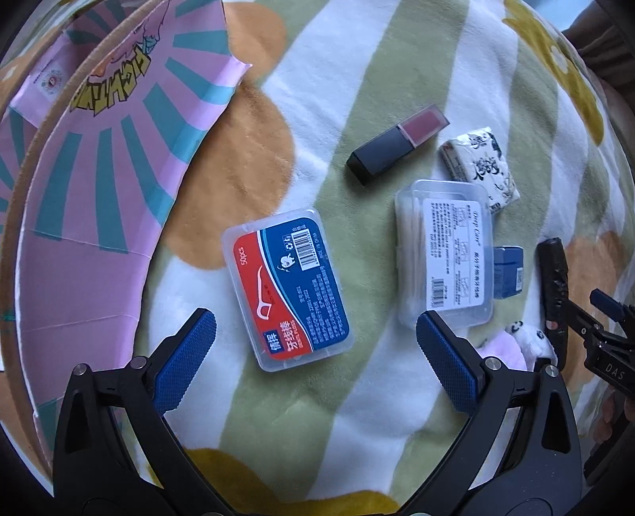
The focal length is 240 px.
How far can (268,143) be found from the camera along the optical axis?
14.5 centimetres

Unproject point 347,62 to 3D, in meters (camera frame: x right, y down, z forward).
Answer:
(0.024, -0.150, 0.156)

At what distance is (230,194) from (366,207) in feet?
0.28

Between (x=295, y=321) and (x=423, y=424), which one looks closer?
(x=295, y=321)

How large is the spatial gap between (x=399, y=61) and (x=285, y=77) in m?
0.10

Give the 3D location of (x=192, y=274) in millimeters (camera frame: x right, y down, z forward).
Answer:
(-76, 16, 135)

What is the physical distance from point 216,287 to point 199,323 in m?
0.05

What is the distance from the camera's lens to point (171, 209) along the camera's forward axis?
135 millimetres

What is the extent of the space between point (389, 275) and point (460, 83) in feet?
0.62

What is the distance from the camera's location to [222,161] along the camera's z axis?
140 millimetres

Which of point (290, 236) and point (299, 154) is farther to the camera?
point (299, 154)

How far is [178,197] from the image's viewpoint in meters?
0.14

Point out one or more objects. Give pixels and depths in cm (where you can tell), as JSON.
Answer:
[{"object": "clear swab box", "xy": [446, 254]}, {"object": "lipstick", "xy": [397, 144], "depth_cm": 14.1}, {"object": "dental floss pick case", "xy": [287, 289], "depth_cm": 11.2}, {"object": "patterned tissue pack", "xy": [482, 169]}, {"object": "pink sunburst carton", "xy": [95, 222]}, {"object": "small blue box", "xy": [507, 272], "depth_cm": 13.2}]

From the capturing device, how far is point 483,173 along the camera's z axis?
0.14m

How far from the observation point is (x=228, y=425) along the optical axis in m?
0.12

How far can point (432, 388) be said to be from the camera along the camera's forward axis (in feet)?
0.47

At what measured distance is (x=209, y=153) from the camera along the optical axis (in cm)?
13.9
